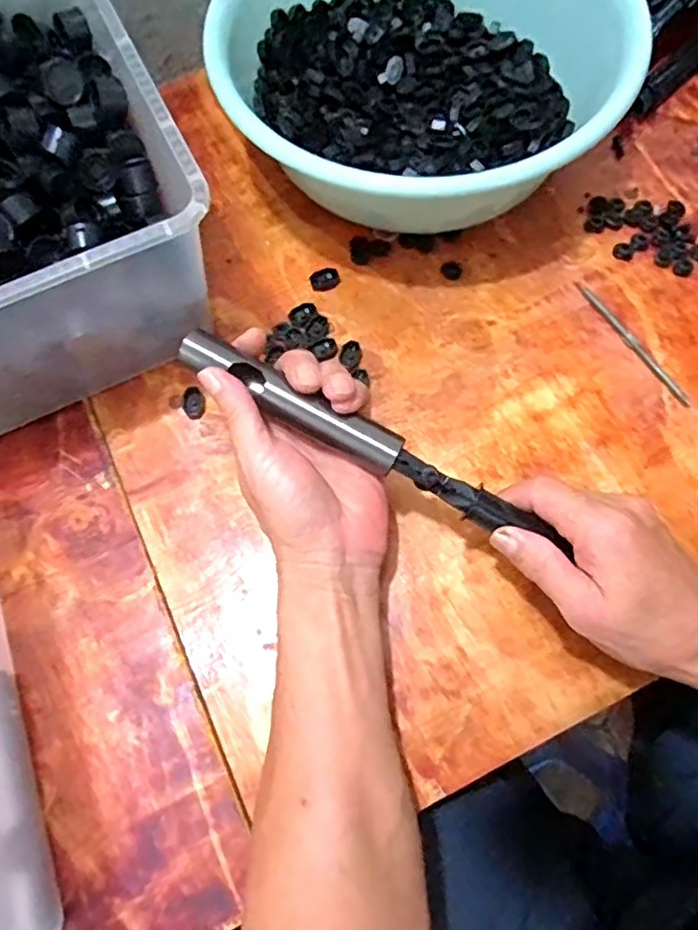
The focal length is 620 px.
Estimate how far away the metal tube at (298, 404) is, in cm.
35.5
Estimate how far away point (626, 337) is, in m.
0.44
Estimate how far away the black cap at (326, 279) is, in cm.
47.4
